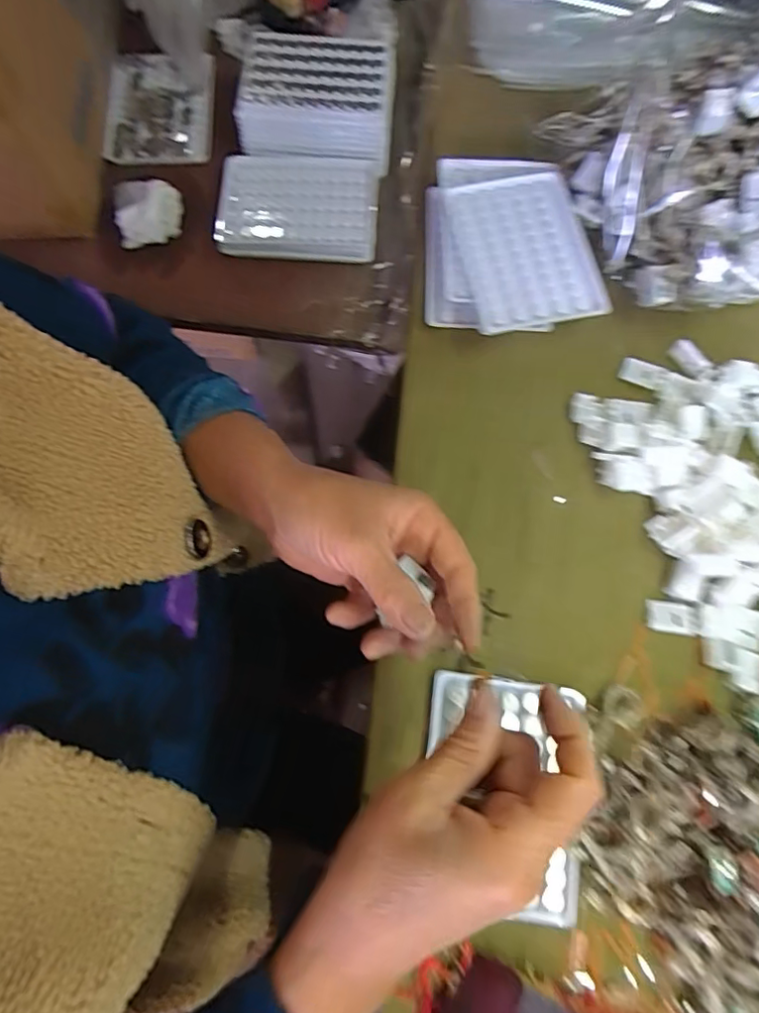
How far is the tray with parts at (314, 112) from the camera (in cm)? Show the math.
Opposite edges: (234, 103), (392, 103)
Real size ~ 13.7 cm
Size in the image = 392 - 234 = 158 px
Focal length ~ 560 px
Depth = focal length * real size / size in the image = 560 * 13.7 / 158 = 48.6 cm
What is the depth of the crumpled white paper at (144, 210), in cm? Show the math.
Opposite edges: (148, 179), (148, 246)
Real size ~ 5.8 cm
Size in the image = 246 - 179 = 67 px
Depth = focal length * real size / size in the image = 560 * 5.8 / 67 = 48.5 cm
